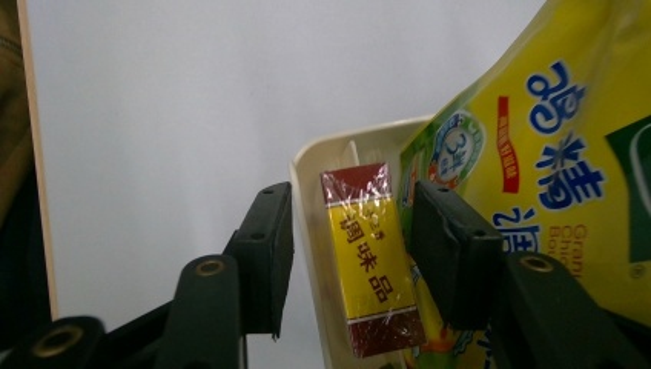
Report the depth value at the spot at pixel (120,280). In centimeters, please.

21.0 centimeters.

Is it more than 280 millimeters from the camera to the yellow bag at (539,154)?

No.

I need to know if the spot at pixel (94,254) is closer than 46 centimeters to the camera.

Yes.

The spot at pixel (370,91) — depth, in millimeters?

255 millimeters.

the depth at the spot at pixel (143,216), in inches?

8.6 inches.

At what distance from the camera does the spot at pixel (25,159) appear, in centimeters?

27.5 centimeters.

